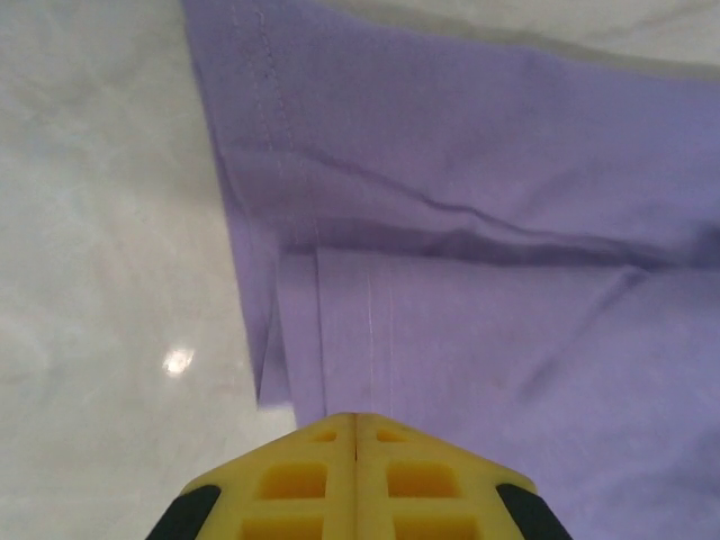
What's the range from the camera to the surface at (x=591, y=167)?
(A) 0.273 meters
(B) 0.193 meters
(C) 0.387 meters
(D) 0.137 meters
Answer:
D
I need the actual distance from the surface at (x=591, y=167) to the surface at (x=334, y=79), not the on-screen one.
(A) 0.133 meters
(B) 0.083 meters
Answer:
B
Which one is farther, camera-wise: the surface at (x=97, y=100) or the surface at (x=594, y=396)?
(A) the surface at (x=594, y=396)
(B) the surface at (x=97, y=100)
Answer:
A
At what distance from the camera does the surface at (x=702, y=152) appear?
(A) 0.231 meters
(B) 0.136 meters
Answer:
B
From the camera's point of view, is the surface at (x=145, y=279) or the surface at (x=315, y=441) farther away?
(A) the surface at (x=145, y=279)
(B) the surface at (x=315, y=441)
Answer:
A
How far away from the viewer does the surface at (x=334, y=79) sit?
(A) 0.182 meters
(B) 0.129 meters
(C) 0.256 meters
(D) 0.362 meters
Answer:
B
how far is it the surface at (x=97, y=100) to the surface at (x=702, y=152)
(A) 0.185 meters
(B) 0.119 meters
Answer:
A
